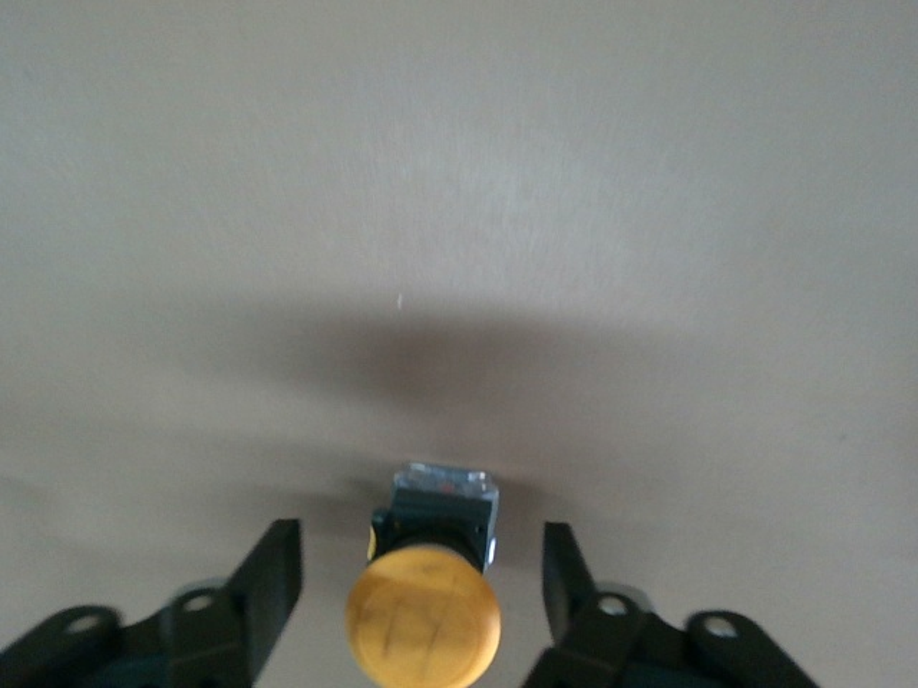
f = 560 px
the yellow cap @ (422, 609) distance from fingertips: 3.2cm
